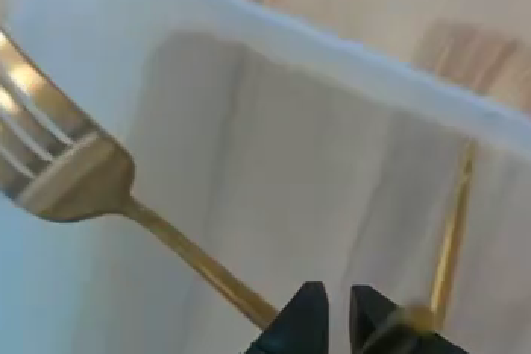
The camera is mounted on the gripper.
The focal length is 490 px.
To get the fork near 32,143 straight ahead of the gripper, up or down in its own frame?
Up
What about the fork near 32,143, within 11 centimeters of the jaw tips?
Yep
